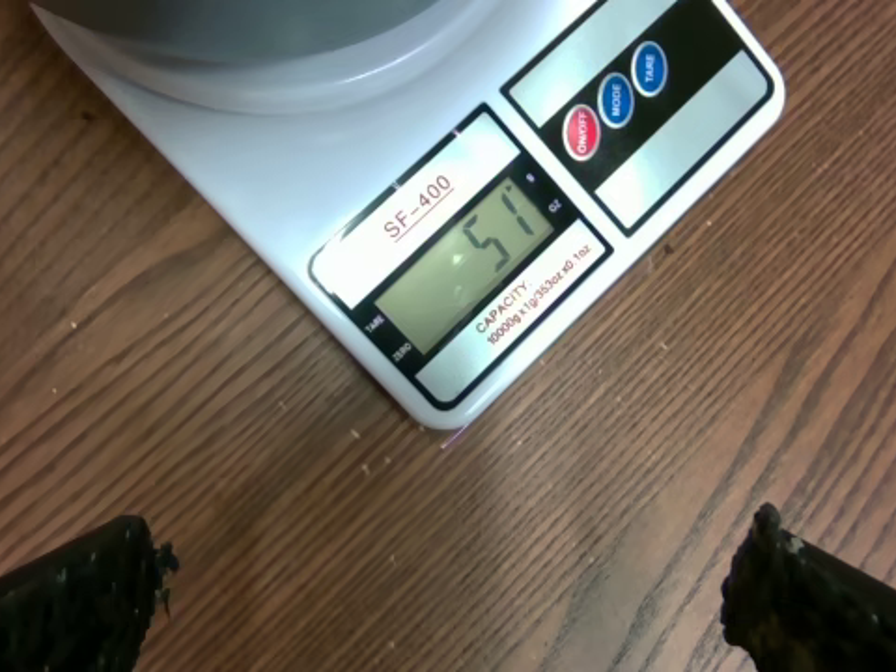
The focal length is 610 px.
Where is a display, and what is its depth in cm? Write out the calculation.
Pixel: (493, 239)
Opposite edges: (398, 328), (531, 202)
Span in pixels = sqrt((531 - 398)^2 + (328 - 202)^2) = 183 px
Physical span: about 5.1 cm
Distance from the camera = focal length * physical span / span in pixels = 610 * 5.1 / 183 = 17.0 cm
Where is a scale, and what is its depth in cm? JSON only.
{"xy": [447, 167], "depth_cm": 16.5}
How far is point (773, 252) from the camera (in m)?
0.19
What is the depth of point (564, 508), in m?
0.18
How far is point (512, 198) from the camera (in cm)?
16.8
